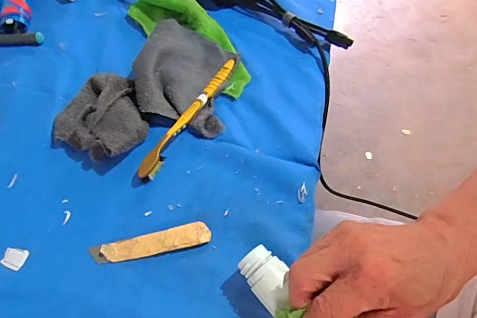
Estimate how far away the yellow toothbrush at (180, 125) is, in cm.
41.9
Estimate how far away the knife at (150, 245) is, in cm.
34.8
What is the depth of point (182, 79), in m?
0.421
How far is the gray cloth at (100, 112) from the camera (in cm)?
41.0
